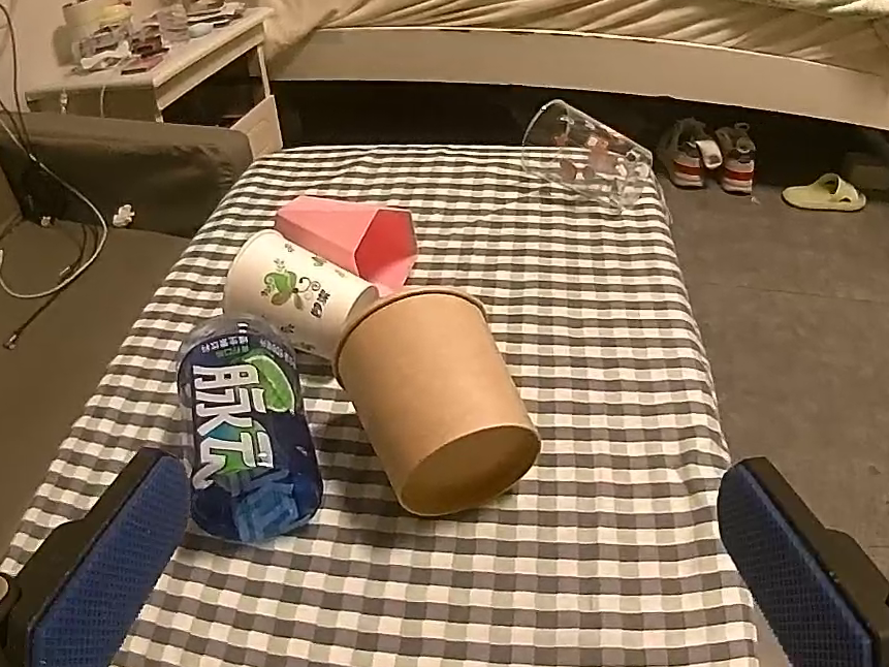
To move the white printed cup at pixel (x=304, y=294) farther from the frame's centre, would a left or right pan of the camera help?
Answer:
right
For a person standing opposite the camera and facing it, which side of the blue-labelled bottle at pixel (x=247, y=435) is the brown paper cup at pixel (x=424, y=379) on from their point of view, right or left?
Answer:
left
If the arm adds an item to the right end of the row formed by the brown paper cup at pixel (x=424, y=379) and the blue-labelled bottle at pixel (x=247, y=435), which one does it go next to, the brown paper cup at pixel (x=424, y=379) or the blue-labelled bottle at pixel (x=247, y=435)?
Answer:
the brown paper cup
